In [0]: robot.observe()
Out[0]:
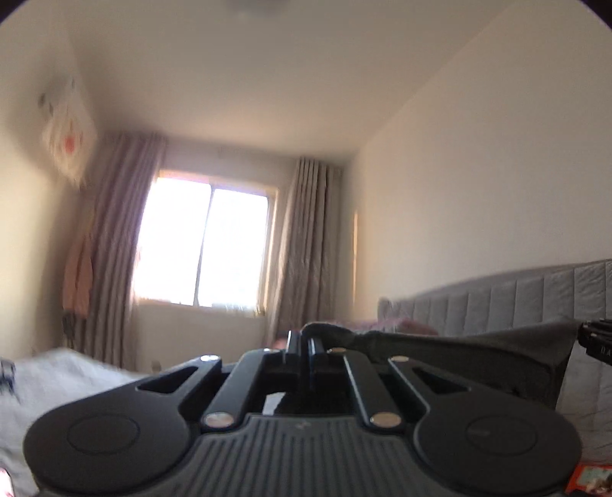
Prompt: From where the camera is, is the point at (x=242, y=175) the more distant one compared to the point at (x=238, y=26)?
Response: Yes.

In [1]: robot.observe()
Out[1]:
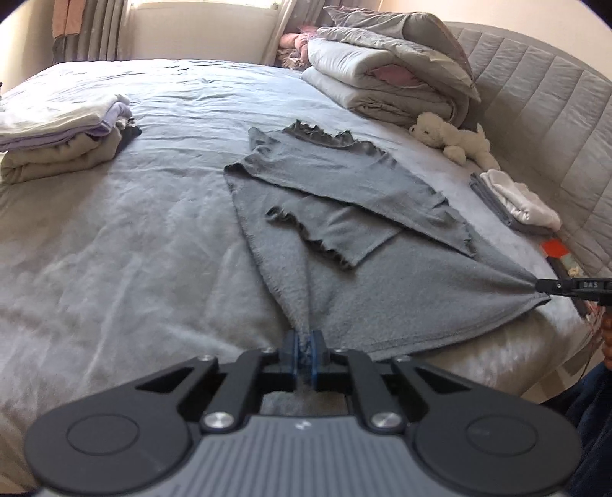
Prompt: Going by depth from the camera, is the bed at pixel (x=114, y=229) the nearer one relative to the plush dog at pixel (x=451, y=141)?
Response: Yes.

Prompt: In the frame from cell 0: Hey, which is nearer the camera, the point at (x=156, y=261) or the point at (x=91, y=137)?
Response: point at (x=91, y=137)

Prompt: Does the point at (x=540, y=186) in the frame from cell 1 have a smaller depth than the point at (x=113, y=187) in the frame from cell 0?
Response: Yes.

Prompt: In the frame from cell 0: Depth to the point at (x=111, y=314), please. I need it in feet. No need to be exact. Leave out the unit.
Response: 7

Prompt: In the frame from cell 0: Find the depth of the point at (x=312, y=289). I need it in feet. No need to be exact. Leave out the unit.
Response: 9

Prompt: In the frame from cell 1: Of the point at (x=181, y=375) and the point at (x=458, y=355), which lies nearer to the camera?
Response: point at (x=181, y=375)

